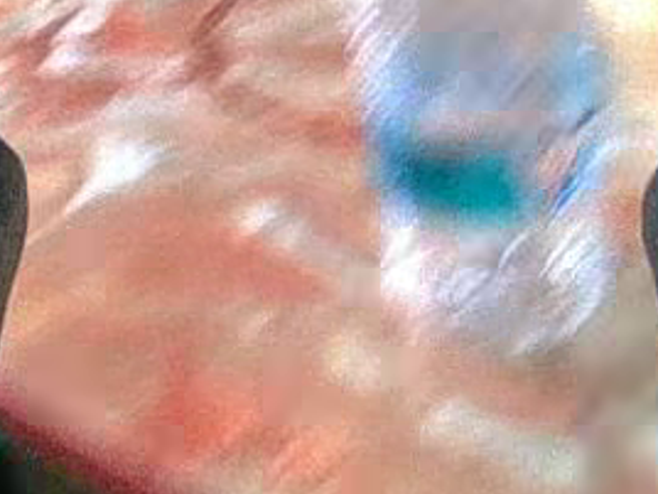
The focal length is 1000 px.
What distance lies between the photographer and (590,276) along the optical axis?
241mm

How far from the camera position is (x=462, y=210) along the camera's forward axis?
0.216 metres

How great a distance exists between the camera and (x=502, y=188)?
211mm

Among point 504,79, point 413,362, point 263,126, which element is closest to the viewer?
point 504,79

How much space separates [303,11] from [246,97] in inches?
2.96

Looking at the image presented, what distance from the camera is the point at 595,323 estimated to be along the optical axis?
0.811 ft

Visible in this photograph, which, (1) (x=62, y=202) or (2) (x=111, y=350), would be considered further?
(1) (x=62, y=202)

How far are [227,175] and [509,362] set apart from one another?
127 mm

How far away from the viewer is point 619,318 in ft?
0.812

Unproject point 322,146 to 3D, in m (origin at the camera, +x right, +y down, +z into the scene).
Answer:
(-0.002, -0.035, 0.335)

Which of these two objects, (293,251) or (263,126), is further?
(263,126)

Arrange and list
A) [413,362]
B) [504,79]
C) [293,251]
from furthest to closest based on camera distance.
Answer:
[293,251] > [413,362] > [504,79]

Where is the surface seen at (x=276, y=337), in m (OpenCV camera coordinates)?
(-0.014, 0.023, 0.261)

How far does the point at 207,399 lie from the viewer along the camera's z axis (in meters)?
0.248

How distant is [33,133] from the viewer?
1.236 ft

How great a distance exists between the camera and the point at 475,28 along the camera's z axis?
19.5 cm

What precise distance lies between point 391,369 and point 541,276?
4.3 centimetres

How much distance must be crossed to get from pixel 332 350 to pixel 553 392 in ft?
0.180

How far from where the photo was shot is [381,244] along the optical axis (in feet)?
0.937

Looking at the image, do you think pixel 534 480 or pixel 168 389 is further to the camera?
pixel 168 389

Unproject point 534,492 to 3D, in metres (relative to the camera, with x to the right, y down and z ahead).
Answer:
(0.041, 0.049, 0.211)

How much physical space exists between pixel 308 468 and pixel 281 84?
0.187m

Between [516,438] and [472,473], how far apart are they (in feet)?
0.043
